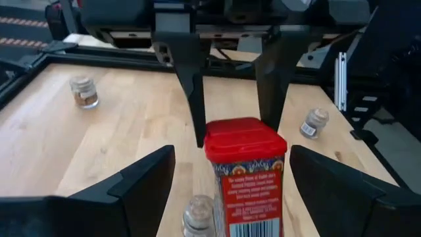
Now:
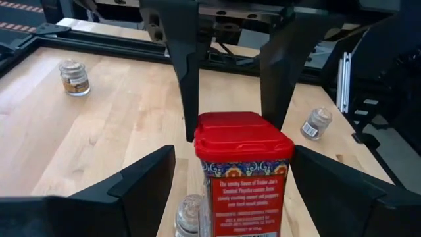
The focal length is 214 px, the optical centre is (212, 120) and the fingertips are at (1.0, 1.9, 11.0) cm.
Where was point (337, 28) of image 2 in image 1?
[317, 42]
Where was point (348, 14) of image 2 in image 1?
[327, 26]
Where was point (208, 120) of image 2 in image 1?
[214, 128]
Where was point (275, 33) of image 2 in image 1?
[266, 48]
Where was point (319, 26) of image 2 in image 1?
[301, 42]
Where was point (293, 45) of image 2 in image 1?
[281, 59]
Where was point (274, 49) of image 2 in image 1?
[266, 61]
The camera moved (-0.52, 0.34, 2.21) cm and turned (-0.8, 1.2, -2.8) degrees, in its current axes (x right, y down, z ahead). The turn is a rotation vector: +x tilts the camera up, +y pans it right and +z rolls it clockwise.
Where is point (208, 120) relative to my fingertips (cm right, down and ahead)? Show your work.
In image 1: (214, 128)
Lens distortion: small
With the camera's turn undone = (214, 128) rotated by (0.8, -1.2, 2.8) degrees = (209, 125)
Parallax in y = 125 - 120 = 5 px, too small to triangulate
Depth by eye: about 12.7 cm
Right of the camera = (x - centre x) * depth / focal length = (208 - 212) * 12.7 / 214 = -0.2 cm
Down from the camera = (y - centre y) * depth / focal length = (120 - 120) * 12.7 / 214 = 0.0 cm
From the fingertips = (right, down, depth) - fingertips = (-0.2, 0.0, 12.7) - (1.0, 1.9, 11.0) = (-1.2, -1.9, 1.7) cm
If I closed now, would that point be between the fingertips? no
